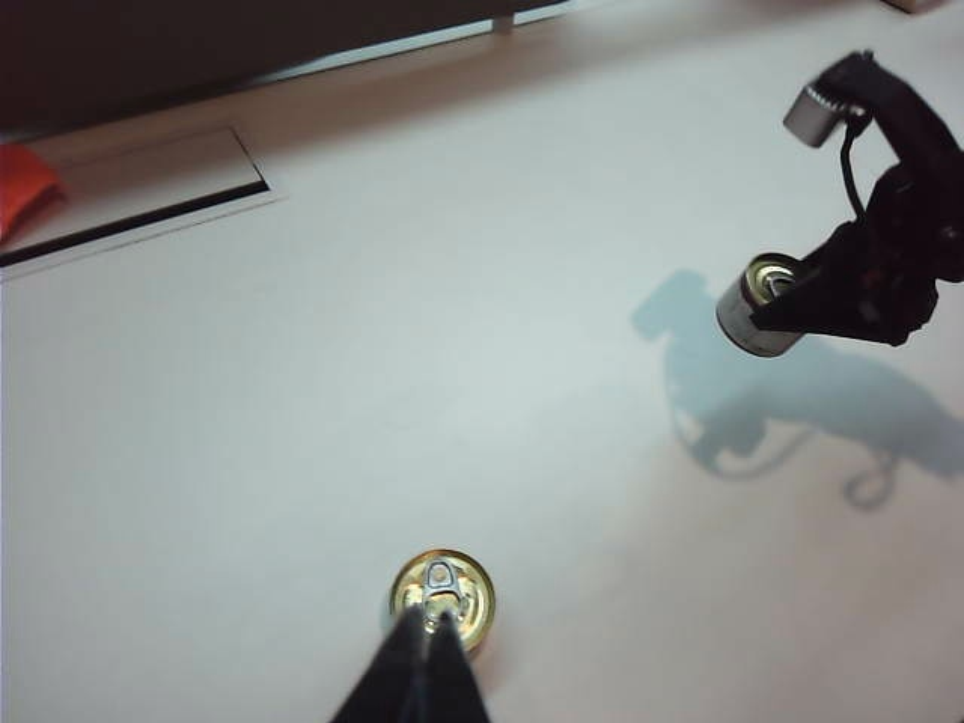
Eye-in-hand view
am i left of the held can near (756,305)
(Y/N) Y.
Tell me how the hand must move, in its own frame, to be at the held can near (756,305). 15.9 cm to the right, 8.4 cm down and 30.3 cm forward.
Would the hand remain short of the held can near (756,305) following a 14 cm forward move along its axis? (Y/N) Y.
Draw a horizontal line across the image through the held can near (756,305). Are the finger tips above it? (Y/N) N.
